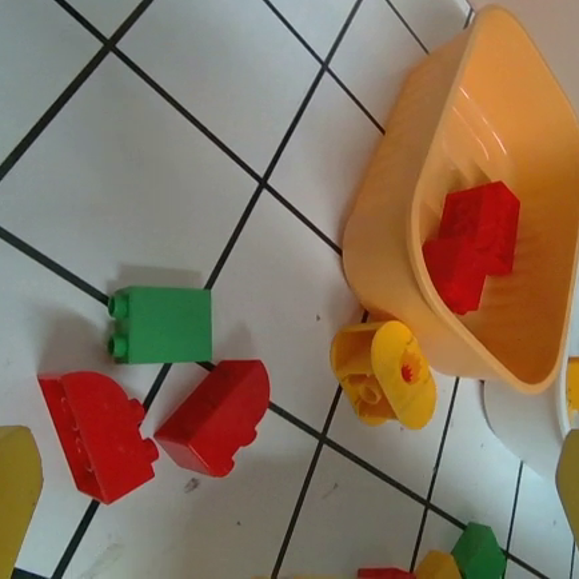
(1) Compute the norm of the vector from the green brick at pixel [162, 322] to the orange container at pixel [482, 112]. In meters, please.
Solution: The distance is about 0.329 m.
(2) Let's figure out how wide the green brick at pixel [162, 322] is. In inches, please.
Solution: 1.6 in
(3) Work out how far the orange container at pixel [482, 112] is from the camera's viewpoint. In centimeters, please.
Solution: The orange container at pixel [482, 112] sits about 42.7 cm away.
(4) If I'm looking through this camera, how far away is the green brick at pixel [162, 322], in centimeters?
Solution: Approximately 21.9 cm.
